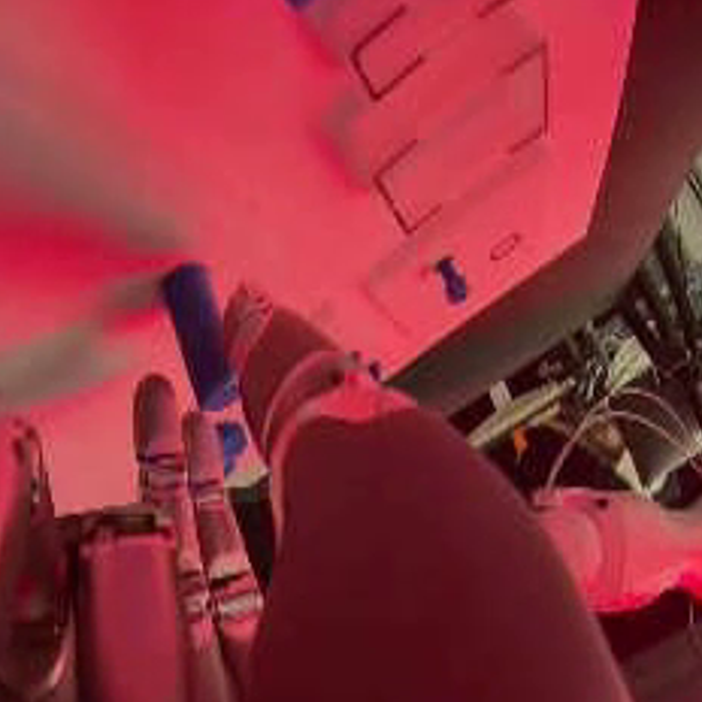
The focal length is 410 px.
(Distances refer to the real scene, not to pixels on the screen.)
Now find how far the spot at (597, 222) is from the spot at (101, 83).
35.6 cm.

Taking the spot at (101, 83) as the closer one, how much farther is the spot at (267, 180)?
5.3 cm.

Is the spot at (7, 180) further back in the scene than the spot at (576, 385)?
No.

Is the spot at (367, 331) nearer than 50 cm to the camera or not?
Yes.

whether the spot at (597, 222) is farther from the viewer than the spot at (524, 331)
No.

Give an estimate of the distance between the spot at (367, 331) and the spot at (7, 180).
21.2 cm.

